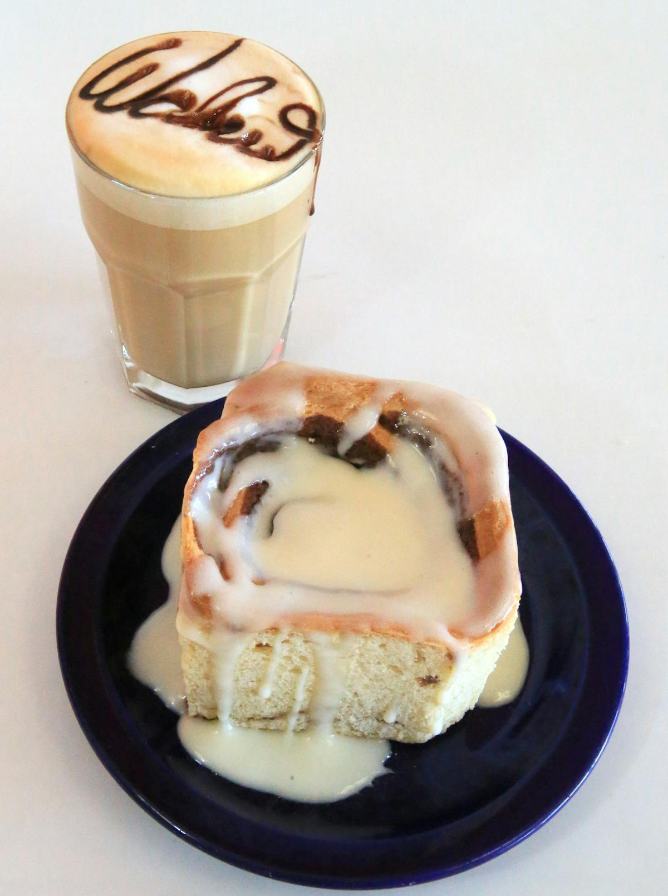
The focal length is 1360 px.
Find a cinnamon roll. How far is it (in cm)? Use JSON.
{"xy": [344, 557], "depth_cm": 43.7}
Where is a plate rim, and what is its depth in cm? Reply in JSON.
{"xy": [343, 878], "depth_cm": 40.3}
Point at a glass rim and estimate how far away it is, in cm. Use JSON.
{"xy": [217, 195], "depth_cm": 46.7}
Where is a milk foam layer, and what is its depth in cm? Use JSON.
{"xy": [195, 116], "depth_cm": 47.7}
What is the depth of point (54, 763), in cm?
44.7
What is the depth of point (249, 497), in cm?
45.1
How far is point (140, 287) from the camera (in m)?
0.513
